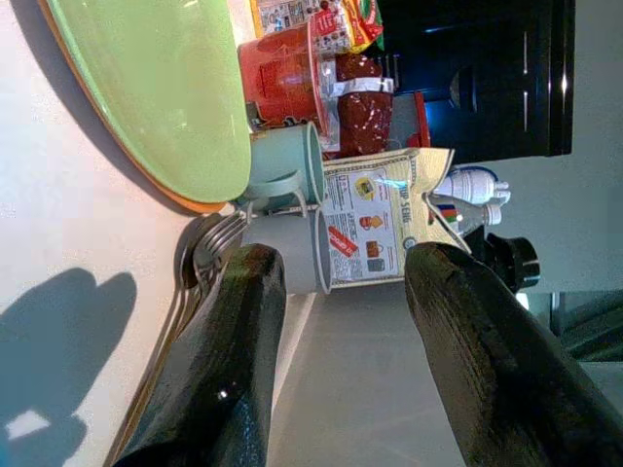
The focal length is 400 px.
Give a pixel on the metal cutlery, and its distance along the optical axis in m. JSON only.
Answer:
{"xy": [200, 261], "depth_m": 0.256}

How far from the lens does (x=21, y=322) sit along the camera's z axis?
139mm

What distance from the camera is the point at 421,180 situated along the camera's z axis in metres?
0.456

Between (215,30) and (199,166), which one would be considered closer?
(199,166)

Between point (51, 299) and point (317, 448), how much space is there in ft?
0.663

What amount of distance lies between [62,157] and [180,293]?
11.4 cm

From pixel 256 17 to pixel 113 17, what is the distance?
0.346 metres

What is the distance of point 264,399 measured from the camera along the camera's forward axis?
70 millimetres

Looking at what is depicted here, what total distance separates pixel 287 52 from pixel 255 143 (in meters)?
0.111

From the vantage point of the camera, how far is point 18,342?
137mm

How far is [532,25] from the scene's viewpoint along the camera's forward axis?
2.015 feet

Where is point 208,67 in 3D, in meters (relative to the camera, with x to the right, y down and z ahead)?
(-0.080, -0.127, 0.308)

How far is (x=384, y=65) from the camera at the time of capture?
637mm

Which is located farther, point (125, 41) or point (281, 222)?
point (281, 222)

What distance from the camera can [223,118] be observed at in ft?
1.046

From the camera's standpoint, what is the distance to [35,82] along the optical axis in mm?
154

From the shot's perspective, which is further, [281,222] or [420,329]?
[281,222]

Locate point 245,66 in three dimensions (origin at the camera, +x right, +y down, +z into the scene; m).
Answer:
(-0.068, -0.170, 0.410)
